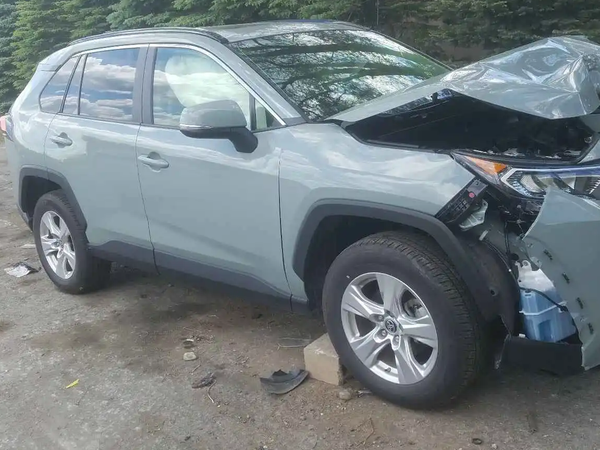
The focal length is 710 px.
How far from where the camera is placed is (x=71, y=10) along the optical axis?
784 inches

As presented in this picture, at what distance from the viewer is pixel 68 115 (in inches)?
207

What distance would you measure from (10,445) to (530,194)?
111 inches

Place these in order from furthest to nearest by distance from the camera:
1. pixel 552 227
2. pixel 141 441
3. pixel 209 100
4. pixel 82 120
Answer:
pixel 82 120 > pixel 209 100 > pixel 141 441 > pixel 552 227

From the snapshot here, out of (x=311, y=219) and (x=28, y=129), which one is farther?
(x=28, y=129)

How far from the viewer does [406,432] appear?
343cm

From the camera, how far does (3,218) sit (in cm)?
842

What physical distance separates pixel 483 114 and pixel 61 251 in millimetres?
3406

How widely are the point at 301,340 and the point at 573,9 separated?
6.66 m

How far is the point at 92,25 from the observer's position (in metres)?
18.7

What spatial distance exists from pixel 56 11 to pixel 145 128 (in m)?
18.0

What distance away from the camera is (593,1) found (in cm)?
883

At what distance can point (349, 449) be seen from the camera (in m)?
3.35

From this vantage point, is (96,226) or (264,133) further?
(96,226)

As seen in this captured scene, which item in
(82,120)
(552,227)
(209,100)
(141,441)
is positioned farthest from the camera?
(82,120)

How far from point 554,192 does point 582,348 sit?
0.67 m

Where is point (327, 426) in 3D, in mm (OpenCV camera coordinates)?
(135, 995, 3567)

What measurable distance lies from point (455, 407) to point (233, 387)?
1238 millimetres

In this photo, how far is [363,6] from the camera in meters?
10.9

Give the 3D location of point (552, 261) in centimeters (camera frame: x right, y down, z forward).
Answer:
(106, 15, 297)

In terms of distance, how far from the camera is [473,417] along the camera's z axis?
350 cm

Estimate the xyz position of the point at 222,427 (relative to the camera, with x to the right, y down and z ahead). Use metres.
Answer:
(-0.39, 1.02, 3.65)

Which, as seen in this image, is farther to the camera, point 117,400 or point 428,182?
point 117,400
